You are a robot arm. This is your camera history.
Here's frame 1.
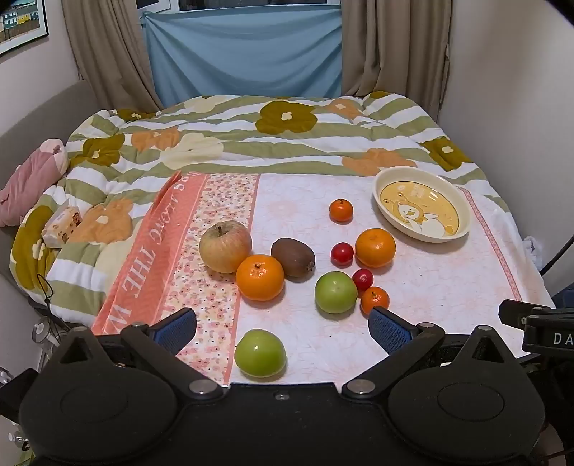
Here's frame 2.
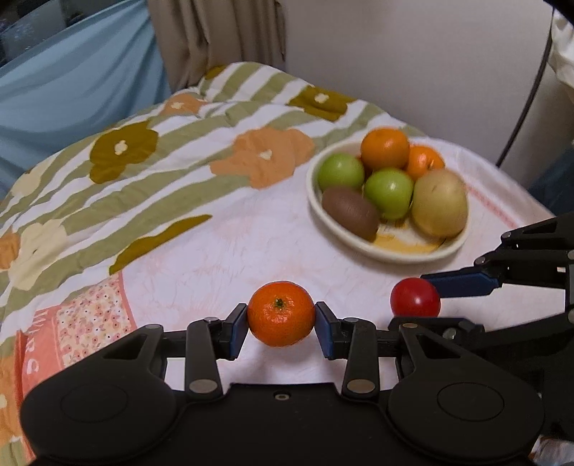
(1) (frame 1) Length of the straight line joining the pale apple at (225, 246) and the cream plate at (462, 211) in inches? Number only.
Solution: 16.8
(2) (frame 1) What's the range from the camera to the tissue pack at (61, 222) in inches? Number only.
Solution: 24.3
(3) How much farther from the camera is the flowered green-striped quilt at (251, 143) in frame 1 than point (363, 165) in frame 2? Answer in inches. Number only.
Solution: 24.9
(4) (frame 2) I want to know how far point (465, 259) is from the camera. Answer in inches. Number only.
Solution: 9.8
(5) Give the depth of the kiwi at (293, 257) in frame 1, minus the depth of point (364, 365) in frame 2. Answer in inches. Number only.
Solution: 10.7
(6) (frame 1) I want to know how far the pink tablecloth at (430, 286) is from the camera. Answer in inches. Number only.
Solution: 13.6
